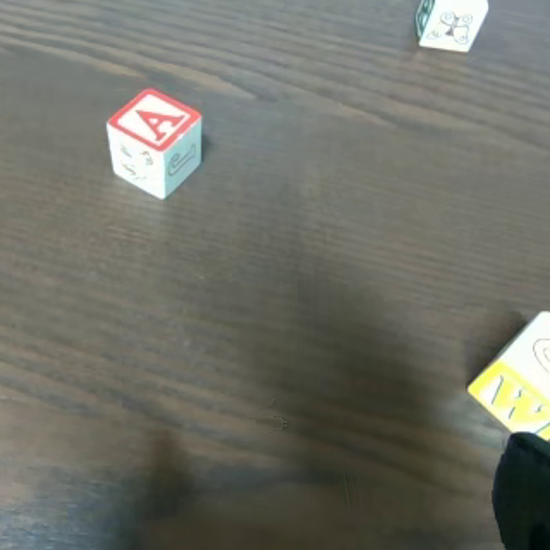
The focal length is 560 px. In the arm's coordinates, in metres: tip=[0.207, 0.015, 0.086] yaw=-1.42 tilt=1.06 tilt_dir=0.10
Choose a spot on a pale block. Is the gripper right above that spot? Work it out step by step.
Pale block: pixel (451, 12)
Going straight down, the gripper lands at: (205, 546)
Gap right in the picture ≈ 0.125 m
Gap up in the picture ≈ 0.266 m
Picture right, in the arm's axes = (cos(yaw), sin(yaw)) = (cos(-1.42), sin(-1.42)) = (0.150, -0.989)
Picture up, in the arm's axes = (-sin(yaw), cos(yaw)) = (0.989, 0.150)
Move = gap right × picture right + gap up × picture up = 0.125 × (0.150, -0.989) + 0.266 × (0.989, 0.150) = (0.282, -0.084) m
Goal = tip + move = (0.207, 0.015) + (0.282, -0.084) = (0.489, -0.069) m
Distance to move = √(0.282² + (-0.084)²) = 0.294 m
Lined up (within 0.02 m)? 0.294 ≥ 0.02, so no
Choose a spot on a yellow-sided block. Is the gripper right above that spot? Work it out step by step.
Yellow-sided block: pixel (516, 403)
Going straight down, the gripper lands at: (205, 546)
Gap right in the picture ≈ 0.105 m
Gap up in the picture ≈ 0.044 m
Picture right, in the arm's axes = (cos(yaw), sin(yaw)) = (cos(-1.42), sin(-1.42)) = (0.150, -0.989)
Picture up, in the arm's axes = (-sin(yaw), cos(yaw)) = (0.989, 0.150)
Move = gap right × picture right + gap up × picture up = 0.105 × (0.150, -0.989) + 0.044 × (0.989, 0.150) = (0.059, -0.097) m
Goal = tip + move = (0.207, 0.015) + (0.059, -0.097) = (0.266, -0.082) m
Distance to move = √(0.059² + (-0.097)²) = 0.114 m
Lined up (within 0.02 m)? 0.114 ≥ 0.02, so no
